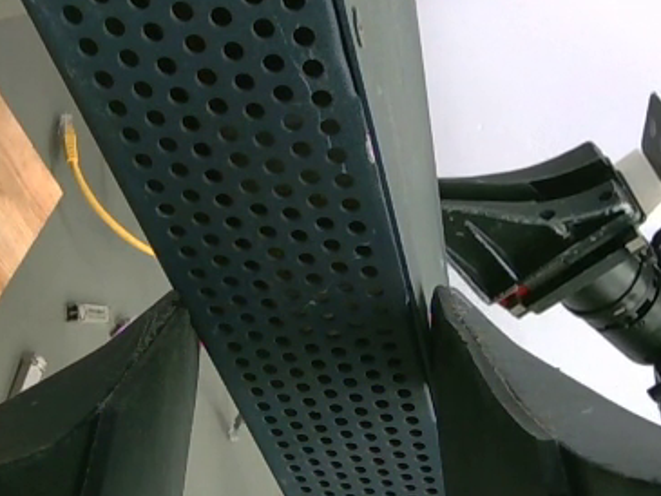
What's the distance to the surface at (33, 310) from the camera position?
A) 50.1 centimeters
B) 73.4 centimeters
A) 50.1 centimeters
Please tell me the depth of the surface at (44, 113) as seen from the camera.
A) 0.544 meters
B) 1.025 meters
A) 0.544 meters
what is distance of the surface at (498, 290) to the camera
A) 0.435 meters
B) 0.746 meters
A) 0.435 meters
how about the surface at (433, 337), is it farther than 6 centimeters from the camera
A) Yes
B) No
A) Yes
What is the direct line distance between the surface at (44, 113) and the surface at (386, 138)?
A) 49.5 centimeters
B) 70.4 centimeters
A) 49.5 centimeters
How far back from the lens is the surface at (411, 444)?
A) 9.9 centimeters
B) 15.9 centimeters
B) 15.9 centimeters
